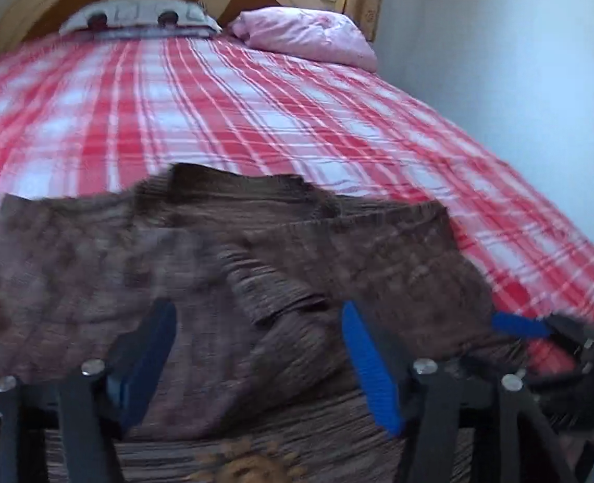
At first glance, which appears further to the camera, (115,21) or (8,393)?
(115,21)

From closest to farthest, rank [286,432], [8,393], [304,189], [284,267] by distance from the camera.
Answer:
[8,393]
[286,432]
[284,267]
[304,189]

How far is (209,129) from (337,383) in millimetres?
347

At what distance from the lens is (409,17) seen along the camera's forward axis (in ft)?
5.43

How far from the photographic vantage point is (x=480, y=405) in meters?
0.07

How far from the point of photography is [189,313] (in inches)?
7.27

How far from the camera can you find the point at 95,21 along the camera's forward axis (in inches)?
30.12

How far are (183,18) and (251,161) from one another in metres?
1.00

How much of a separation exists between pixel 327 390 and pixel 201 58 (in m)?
0.85

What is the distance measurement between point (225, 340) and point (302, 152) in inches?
11.32

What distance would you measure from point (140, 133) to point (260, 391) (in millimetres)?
330

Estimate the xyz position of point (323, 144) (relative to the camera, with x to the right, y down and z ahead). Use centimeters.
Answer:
(3.9, -13.5, 43.5)

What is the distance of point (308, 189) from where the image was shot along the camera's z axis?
0.30 meters

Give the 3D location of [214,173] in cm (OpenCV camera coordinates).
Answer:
(-7.6, -6.3, 28.4)

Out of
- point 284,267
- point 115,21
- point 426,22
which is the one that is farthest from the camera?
point 426,22

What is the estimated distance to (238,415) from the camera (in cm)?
14.4

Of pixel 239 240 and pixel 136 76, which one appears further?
pixel 136 76

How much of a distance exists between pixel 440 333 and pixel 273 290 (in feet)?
0.42

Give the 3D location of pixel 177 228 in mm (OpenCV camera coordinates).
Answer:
(-88, -9, 225)

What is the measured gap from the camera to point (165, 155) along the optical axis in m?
0.31

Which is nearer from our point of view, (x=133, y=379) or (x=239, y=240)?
(x=133, y=379)

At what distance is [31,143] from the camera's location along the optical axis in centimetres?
27.5

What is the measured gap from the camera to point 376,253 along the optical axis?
0.870 ft
